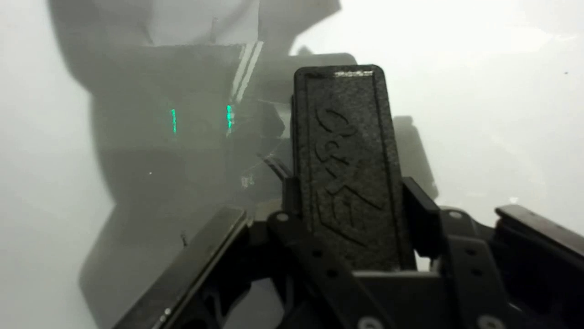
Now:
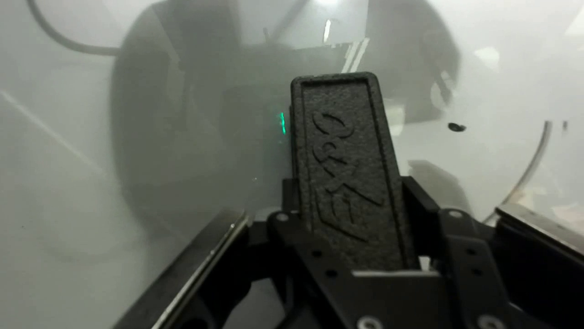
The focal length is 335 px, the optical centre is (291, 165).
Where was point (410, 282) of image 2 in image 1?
on the gripper
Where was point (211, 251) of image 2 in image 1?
on the gripper
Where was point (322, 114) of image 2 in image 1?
moved
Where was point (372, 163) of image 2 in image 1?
moved
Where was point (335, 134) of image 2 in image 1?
moved
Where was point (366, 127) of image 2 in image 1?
moved
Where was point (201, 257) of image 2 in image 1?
on the gripper
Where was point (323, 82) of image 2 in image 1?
moved
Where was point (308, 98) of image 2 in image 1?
moved
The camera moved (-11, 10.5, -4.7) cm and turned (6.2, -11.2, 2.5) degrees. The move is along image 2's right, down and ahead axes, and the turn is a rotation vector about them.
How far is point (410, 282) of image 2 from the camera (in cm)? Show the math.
In image 1: it moves with the camera, so can't triangulate
Depth ≈ 9.3 cm
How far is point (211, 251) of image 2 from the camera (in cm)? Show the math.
In image 1: it moves with the camera, so can't triangulate
Depth ≈ 10.1 cm
